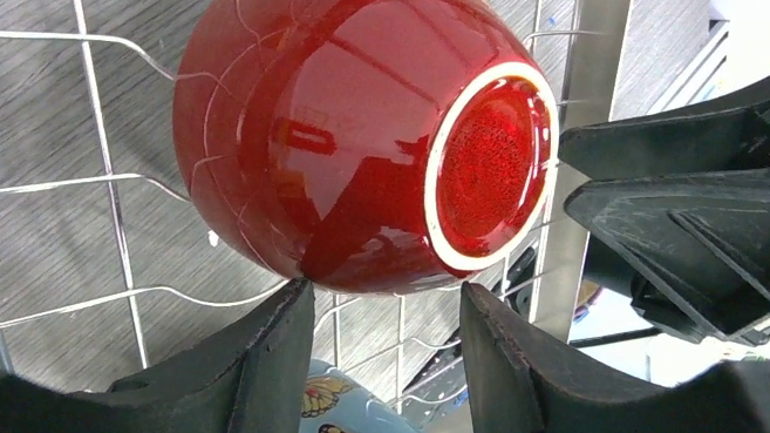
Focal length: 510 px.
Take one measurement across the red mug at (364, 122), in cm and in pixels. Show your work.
Actual span ~ 10.7 cm
Edge pixels: (174, 122), (557, 122)
Span in the image = 557 - 174 = 383 px
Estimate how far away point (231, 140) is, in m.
0.122
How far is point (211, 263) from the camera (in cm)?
23.1
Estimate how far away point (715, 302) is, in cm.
19.1
